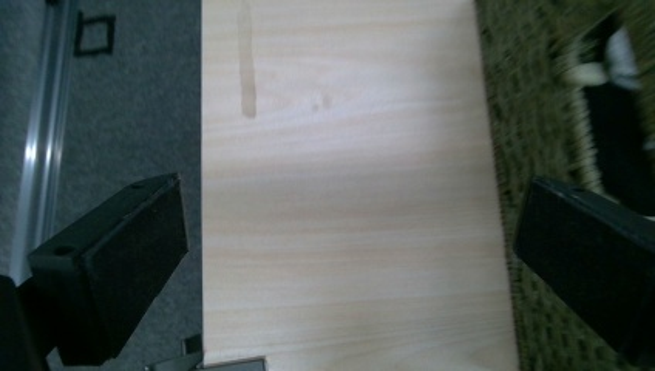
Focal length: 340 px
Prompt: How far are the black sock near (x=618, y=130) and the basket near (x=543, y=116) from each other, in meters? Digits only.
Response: 0.050

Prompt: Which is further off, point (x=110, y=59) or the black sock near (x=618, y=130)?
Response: point (x=110, y=59)

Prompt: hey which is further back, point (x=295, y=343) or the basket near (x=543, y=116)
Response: point (x=295, y=343)

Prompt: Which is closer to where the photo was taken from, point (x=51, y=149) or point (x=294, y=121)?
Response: point (x=294, y=121)

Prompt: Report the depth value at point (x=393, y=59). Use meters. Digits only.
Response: 0.228

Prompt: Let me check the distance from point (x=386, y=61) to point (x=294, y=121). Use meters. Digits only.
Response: 0.076

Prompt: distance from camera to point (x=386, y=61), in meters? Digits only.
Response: 0.228

